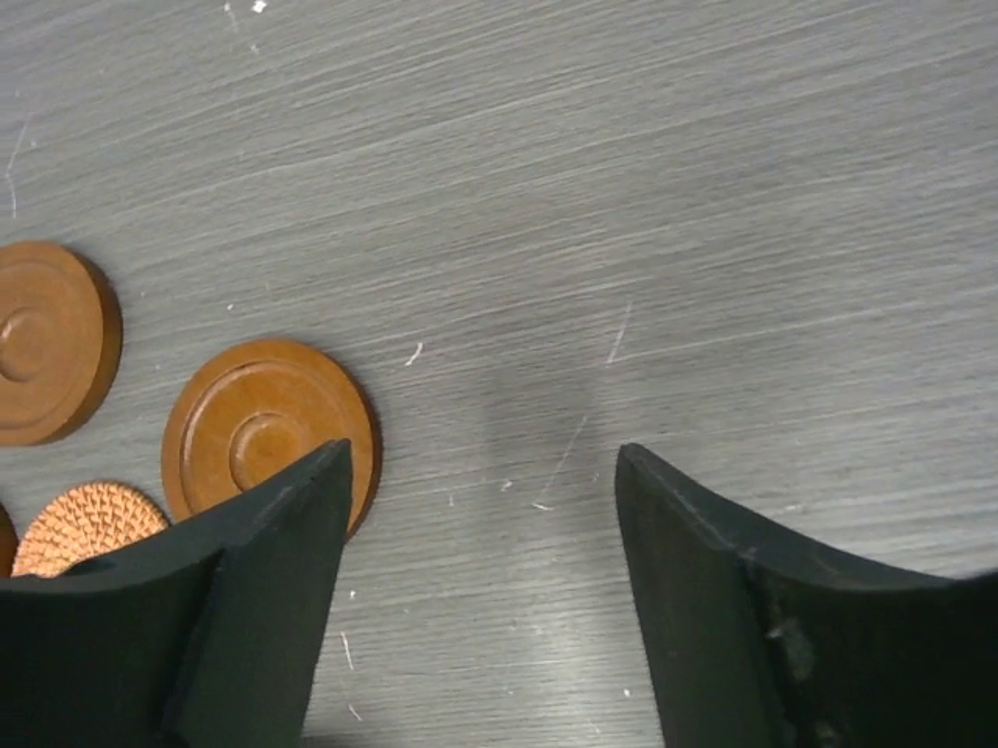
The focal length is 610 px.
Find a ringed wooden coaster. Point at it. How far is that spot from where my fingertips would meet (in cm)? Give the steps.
Where the fingertips would meet: at (481, 454), depth: about 14.9 cm
Ringed wooden coaster: at (60, 315), depth: about 31.5 cm
Ahead = object depth - fingertip depth = 31.5 - 14.9 = 16.6 cm
Right of the fingertips: about -22.2 cm
Down from the fingertips: about -5.2 cm
Straight-line distance = sqrt(ahead^2 + right^2 + down^2) = sqrt(16.6^2 + (-22.2)^2 + (-5.2)^2) = 28.2 cm
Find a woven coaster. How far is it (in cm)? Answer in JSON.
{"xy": [99, 518], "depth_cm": 30.1}
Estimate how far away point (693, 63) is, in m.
0.266
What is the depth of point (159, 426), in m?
0.306
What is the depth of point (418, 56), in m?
0.296
